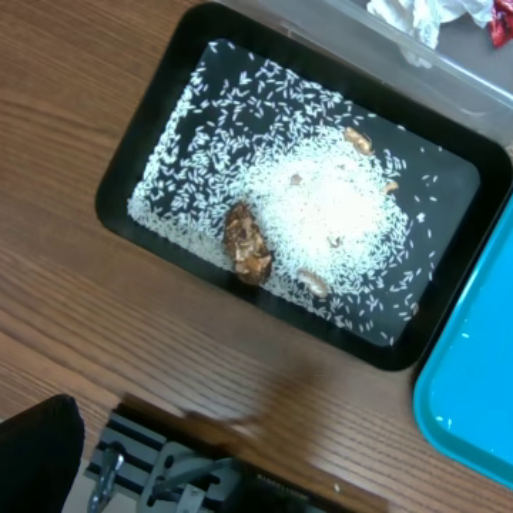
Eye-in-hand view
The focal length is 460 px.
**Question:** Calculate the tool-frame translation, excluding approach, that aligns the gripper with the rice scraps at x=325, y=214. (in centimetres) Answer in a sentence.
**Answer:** In the gripper frame, pointing the fingers straight at the rice scraps at x=325, y=214 calls for a shift of 1.7 centimetres right and 6.1 centimetres down.

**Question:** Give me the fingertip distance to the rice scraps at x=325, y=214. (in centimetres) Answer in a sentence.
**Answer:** From the fingertips, the distance to the rice scraps at x=325, y=214 comes to 28.9 centimetres.

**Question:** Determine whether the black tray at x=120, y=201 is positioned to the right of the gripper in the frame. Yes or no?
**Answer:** no

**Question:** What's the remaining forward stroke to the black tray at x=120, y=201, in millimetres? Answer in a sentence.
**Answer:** To be level with the black tray at x=120, y=201, the gripper must still advance 285 millimetres.

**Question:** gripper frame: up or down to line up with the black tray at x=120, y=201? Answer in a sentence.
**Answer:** For pointing at the black tray at x=120, y=201, the required vertical shift in the gripper's own frame is down.

